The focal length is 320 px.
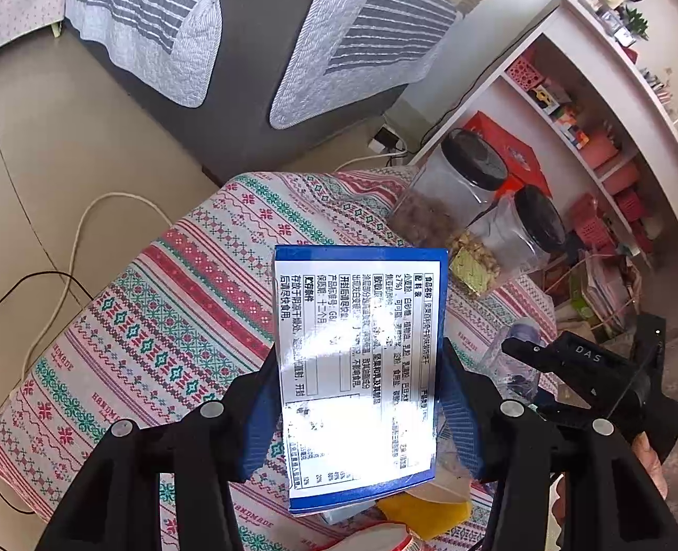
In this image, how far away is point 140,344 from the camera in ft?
0.770

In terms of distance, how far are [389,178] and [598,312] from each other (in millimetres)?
871

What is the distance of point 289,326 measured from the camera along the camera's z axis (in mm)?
100

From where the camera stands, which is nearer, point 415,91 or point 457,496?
point 457,496

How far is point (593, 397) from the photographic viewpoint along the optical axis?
167 millimetres

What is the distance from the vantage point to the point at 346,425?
0.104 meters

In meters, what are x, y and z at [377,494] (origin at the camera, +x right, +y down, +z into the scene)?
(0.014, 0.087, 0.106)

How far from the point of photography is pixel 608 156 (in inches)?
28.63

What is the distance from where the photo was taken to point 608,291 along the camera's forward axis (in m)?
0.767

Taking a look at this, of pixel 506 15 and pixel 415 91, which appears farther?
pixel 415 91

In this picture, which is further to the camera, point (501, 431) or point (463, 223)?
point (463, 223)

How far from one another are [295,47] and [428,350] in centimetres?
41.4

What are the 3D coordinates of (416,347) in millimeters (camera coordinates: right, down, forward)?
(28, 26, 112)

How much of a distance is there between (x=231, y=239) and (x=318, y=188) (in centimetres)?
17.0

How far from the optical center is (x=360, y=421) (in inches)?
4.14

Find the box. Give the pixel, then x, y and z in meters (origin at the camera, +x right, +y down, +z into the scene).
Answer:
(361, 371), at (0.007, 0.033, 0.106)

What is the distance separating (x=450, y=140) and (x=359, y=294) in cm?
30.7

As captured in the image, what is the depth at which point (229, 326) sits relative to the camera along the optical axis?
28.2 centimetres

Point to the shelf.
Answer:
(631, 94)
